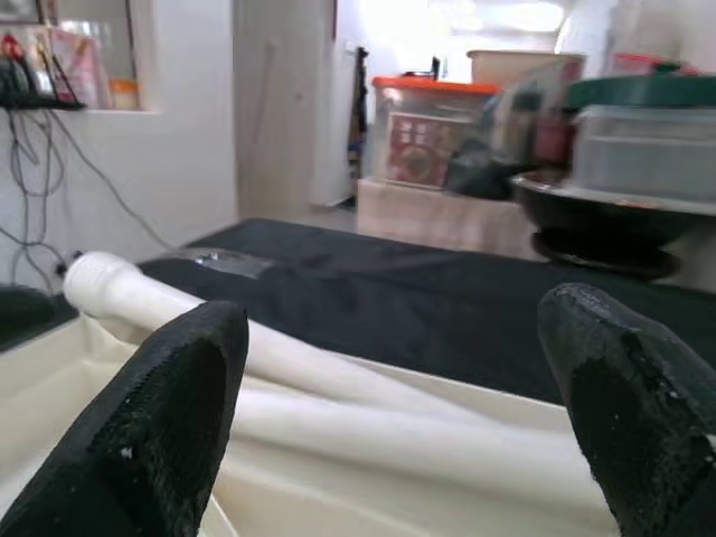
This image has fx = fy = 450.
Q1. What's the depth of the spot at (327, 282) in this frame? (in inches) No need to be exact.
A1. 22 in.

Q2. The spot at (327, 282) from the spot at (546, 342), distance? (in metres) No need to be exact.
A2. 0.47 m.

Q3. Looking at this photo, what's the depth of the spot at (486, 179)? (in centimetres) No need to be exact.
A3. 109 cm.

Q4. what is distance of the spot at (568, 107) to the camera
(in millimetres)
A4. 860 mm.

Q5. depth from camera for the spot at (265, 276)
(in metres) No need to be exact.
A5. 0.56 m.

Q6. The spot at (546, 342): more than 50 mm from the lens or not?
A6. Yes.

